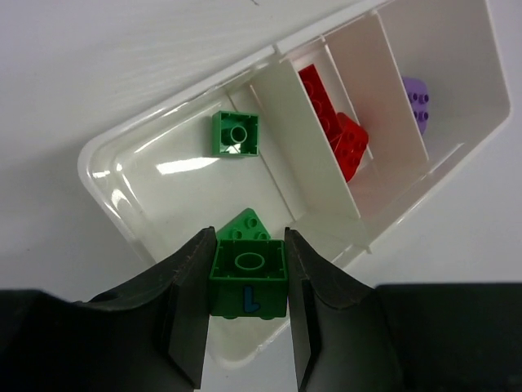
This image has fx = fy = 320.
Facing the lens head-on, would the white tray seen at (149, 171) be off to your right or left?

Right

Where would the purple brick seen at (416, 87) land, bottom or top, once the image is given a quarter-turn counterclockwise?

Top

If the photo is flipped horizontally, on which side of the green lego seen at (245, 226) would the purple brick seen at (416, 87) appear: right or left?

Left

If the white tray seen at (149, 171) swapped spots with whatever lies at the centre of the frame, would the white tray seen at (149, 171) head right or left?

Right

